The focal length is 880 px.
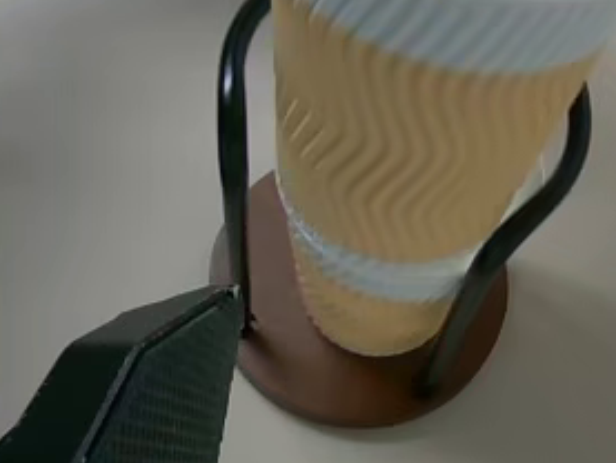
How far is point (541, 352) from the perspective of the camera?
1.013ft

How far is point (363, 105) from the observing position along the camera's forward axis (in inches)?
6.18

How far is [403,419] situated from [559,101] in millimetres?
162

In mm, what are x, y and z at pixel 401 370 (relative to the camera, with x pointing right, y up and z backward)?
(32, -47, -298)

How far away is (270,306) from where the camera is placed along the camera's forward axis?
30.7cm

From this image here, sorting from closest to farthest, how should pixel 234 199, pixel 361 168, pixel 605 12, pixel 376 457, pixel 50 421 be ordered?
pixel 50 421 < pixel 605 12 < pixel 361 168 < pixel 234 199 < pixel 376 457

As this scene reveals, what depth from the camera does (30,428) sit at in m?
0.072

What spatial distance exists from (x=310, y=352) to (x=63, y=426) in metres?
0.232

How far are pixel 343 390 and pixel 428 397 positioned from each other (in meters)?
0.029

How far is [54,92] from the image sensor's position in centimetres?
34.9

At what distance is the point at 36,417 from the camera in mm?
74

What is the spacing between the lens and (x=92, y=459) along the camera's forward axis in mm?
68

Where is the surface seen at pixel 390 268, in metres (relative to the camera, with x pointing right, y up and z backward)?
(0.020, -0.009, -0.213)

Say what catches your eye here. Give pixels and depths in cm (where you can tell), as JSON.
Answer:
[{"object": "wire cup holder", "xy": [359, 395]}, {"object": "held cup", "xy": [432, 94], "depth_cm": 14.8}]

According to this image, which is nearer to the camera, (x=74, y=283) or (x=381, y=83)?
(x=381, y=83)

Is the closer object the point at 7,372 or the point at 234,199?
the point at 234,199

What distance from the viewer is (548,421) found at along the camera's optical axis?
29.9 cm

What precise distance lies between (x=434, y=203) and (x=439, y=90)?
0.040m
